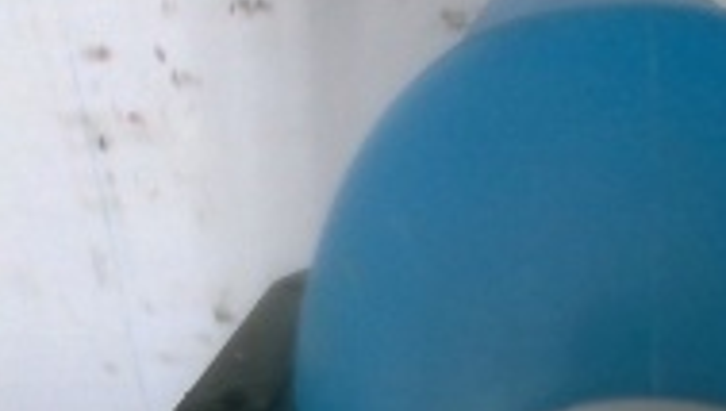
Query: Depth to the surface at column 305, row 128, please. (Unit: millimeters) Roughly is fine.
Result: About 301 mm from the camera.
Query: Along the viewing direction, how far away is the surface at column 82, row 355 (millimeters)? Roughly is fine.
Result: It's about 357 mm away.
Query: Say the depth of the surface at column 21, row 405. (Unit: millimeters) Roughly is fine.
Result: 374 mm or so.
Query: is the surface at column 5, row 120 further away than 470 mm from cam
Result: No.
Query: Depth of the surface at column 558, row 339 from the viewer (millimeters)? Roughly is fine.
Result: 66 mm, roughly.
